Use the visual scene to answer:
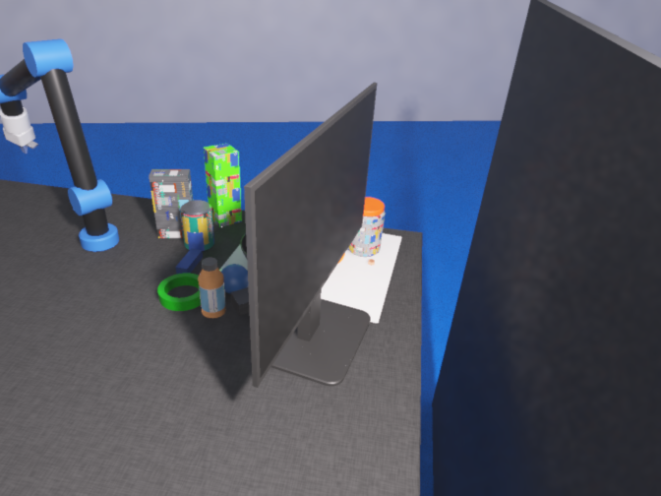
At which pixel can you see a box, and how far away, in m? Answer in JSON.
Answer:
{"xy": [169, 200], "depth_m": 1.203}

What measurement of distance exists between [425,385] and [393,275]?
2.472 ft

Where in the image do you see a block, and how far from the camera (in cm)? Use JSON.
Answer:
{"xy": [189, 261], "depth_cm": 114.2}

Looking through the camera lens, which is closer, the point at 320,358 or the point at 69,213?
the point at 320,358

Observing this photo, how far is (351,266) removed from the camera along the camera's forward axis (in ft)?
3.93

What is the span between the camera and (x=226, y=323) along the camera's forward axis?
1000 millimetres

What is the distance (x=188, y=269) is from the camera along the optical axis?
112.3 cm

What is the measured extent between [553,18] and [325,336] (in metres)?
0.70

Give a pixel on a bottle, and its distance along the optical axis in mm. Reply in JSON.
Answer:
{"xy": [211, 289], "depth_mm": 972}

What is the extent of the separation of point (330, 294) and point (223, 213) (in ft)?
1.31

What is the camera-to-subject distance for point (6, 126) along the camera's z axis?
131.6 centimetres

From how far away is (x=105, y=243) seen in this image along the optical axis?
1186 mm

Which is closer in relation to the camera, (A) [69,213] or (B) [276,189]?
(B) [276,189]

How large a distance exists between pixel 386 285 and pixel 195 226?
47.2 cm

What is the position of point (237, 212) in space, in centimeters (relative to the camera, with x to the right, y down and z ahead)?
(-25.1, -9.6, 132.8)

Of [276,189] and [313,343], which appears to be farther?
[313,343]

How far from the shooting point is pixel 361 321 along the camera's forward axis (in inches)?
39.94

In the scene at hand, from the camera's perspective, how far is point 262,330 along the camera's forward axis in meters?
0.67

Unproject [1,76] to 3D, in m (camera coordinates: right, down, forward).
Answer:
(-0.842, -0.439, 1.239)

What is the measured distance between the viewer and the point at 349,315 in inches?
40.47
